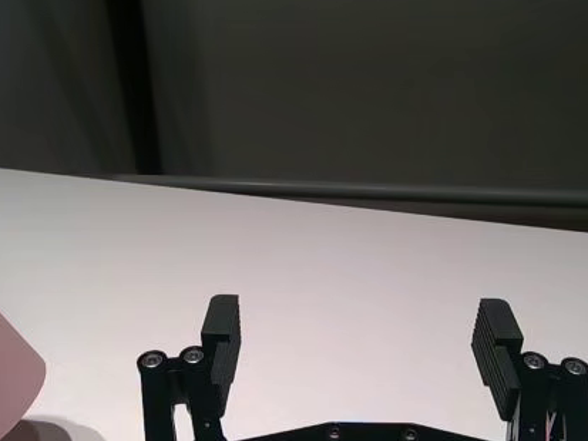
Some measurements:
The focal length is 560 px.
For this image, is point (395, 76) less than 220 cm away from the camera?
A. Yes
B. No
A
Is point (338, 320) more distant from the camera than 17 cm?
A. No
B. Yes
B
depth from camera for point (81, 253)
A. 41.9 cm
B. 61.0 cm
A
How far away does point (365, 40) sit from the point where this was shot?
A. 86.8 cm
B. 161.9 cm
A
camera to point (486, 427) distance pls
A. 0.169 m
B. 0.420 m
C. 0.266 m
C
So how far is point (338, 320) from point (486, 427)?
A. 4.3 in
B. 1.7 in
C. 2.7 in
A
